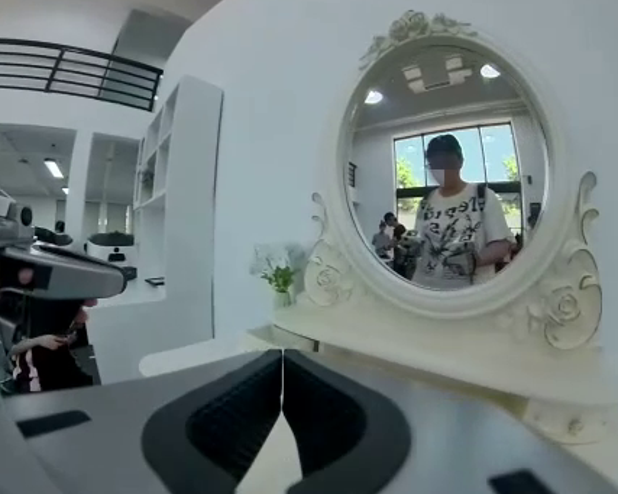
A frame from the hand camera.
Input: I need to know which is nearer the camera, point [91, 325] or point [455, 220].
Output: Point [455, 220]
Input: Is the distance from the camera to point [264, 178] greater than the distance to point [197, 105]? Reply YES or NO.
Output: NO
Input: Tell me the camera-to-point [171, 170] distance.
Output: 85.3 centimetres
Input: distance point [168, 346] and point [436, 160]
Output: 124.3 centimetres
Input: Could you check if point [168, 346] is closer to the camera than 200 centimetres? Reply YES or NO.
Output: YES
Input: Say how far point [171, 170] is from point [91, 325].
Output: 76.7 centimetres
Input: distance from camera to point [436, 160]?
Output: 44.5 centimetres
